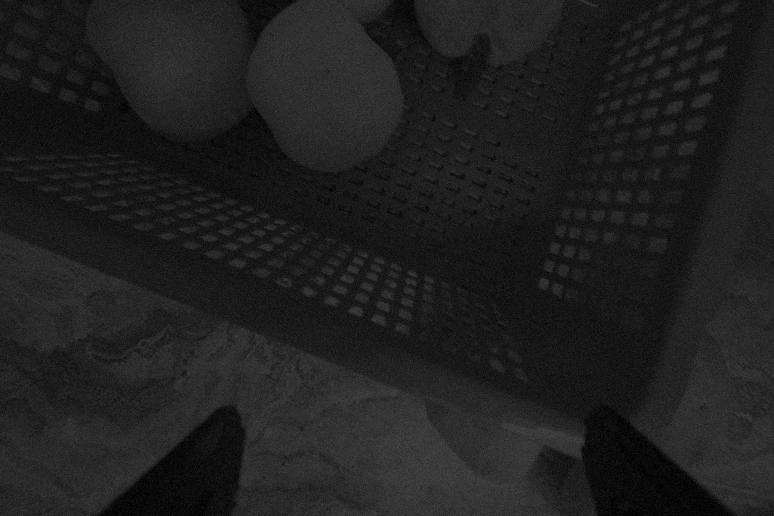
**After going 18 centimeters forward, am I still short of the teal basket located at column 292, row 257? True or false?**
false

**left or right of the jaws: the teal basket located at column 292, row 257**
left

